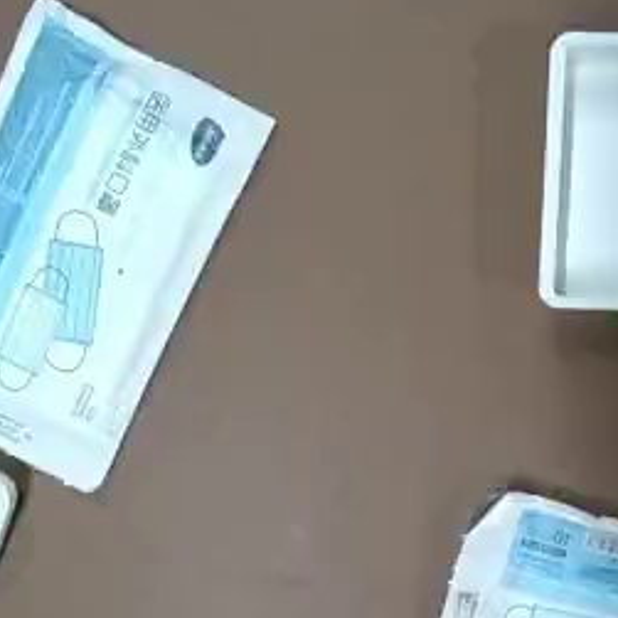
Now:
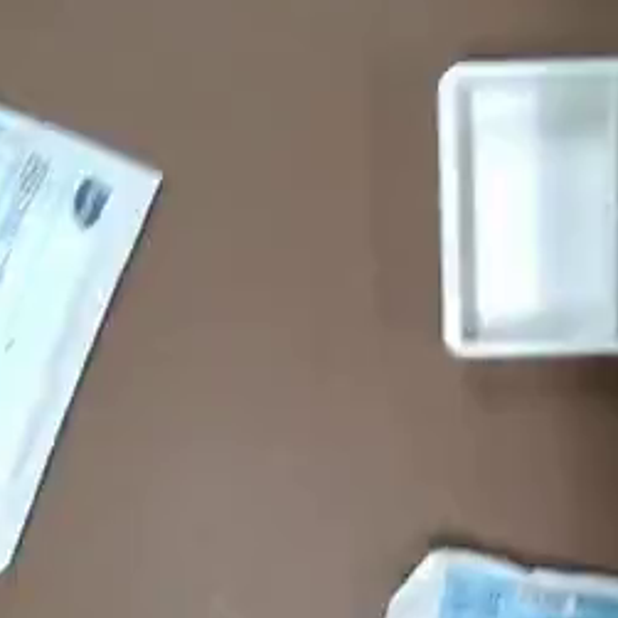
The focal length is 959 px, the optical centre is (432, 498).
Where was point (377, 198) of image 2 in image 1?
[479, 154]
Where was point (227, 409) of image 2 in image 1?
[322, 347]
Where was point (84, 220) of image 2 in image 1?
[199, 159]
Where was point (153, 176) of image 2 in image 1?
[267, 120]
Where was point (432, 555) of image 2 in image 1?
[506, 496]
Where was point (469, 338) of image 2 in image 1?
[559, 293]
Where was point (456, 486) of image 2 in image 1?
[534, 433]
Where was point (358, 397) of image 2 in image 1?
[447, 343]
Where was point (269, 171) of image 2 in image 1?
[379, 122]
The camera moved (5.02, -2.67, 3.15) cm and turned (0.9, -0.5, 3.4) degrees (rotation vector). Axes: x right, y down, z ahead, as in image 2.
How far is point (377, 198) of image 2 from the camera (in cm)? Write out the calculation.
Match in image 1: (479, 154)
Lens distortion: small
Corrected for the turn = (479, 154) rotated by (-0.9, 0.5, -3.4) degrees = (467, 168)
Parallax in x = 467 - 377 = 90 px
Pixels from centre = 467 - 432 = 35 px
Depth = (focal length * move right - pixels from centre * move ahead) / parallax = (959 * 5.02 - 35 * 3.15) / 90 = (4814.18 - 110.25) / 90 = 4703.93 / 90 = 52.3 cm
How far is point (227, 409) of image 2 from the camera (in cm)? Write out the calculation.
Match in image 1: (322, 347)
Lens distortion: small
Corrected for the turn = (322, 347) rotated by (-0.9, 0.5, -3.4) degrees = (322, 369)
Parallax in x = 322 - 227 = 95 px
Pixels from centre = 322 - 432 = -110 px
Depth = (focal length * move right - pixels from centre * move ahead) / parallax = (959 * 5.02 - (-110) * 3.15) / 95 = (4814.18 - (-346.5)) / 95 = 5160.68 / 95 = 54.3 cm
